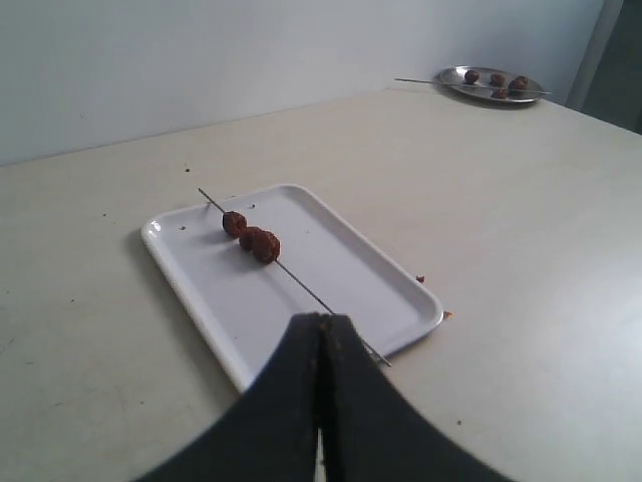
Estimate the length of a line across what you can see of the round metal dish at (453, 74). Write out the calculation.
Actual span ≈ 19.9 cm
Edges: (440, 72), (540, 96)
Span in the image = √((540 - 440)² + (96 - 72)²) = 103 px
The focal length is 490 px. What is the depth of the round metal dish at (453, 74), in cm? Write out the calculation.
Depth = focal length × actual span / span in the image = 490 × 19.9 / 103 = 94.7 cm
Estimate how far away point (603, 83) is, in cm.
134.6
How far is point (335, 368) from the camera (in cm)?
9.0
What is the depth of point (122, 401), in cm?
34.3
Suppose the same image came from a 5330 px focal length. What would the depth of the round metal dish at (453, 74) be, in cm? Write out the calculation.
Depth = focal length × actual span / span in the image = 5330 × 19.9 / 103 = 1029.8 cm
